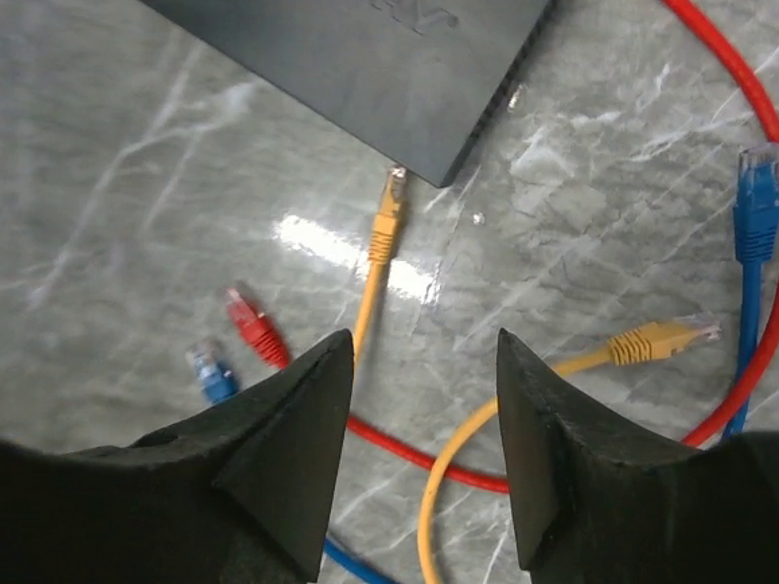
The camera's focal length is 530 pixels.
Is the offset between the yellow plug at (390,213) and the gripper's pointing line at most 1 cm?
A) Yes B) No
Answer: B)
in the photo, does the yellow plug at (390,213) have to go down or up to get to the switch at (363,41)?
A) down B) up
Answer: B)
gripper goes 5.4 cm forward, fingertips past the yellow plug at (390,213)?
A) No B) Yes
Answer: A)
Image-frame direction for moving the switch at (363,41) into line with the gripper: left or right?
A) left B) right
Answer: B)
If the gripper were moved 20 cm forward, would its fingertips pass beyond the switch at (363,41)?
A) No B) Yes
Answer: B)
